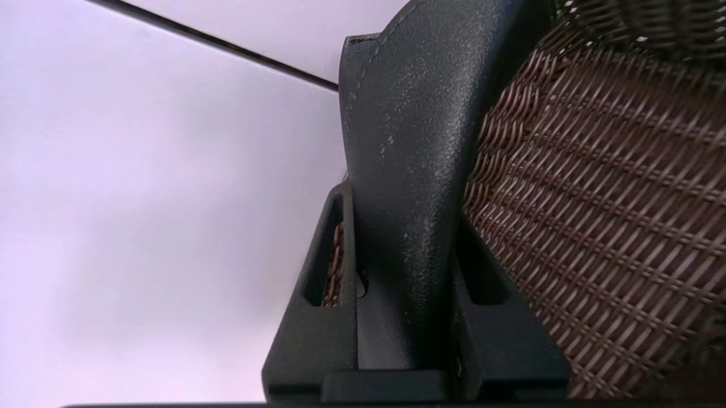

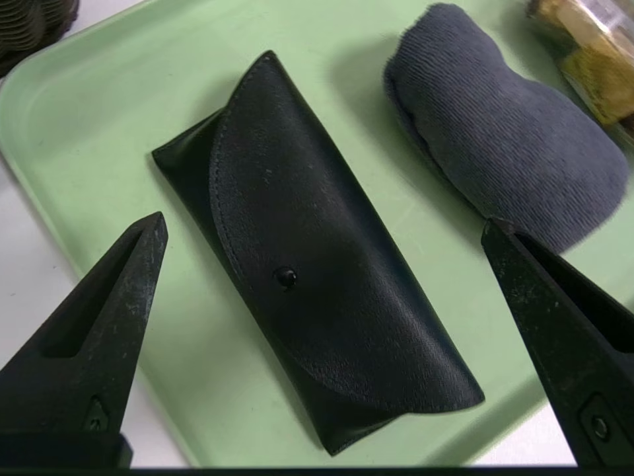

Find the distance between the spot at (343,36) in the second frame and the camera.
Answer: 23.0 cm
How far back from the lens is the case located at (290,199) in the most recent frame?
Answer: 17.9 cm
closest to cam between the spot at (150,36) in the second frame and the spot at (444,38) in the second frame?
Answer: the spot at (444,38) in the second frame
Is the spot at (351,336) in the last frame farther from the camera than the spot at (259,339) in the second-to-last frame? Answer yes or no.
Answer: no
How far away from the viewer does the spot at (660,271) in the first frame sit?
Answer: 18.0 cm
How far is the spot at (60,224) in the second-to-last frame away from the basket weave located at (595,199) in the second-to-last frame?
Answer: 26.7 cm
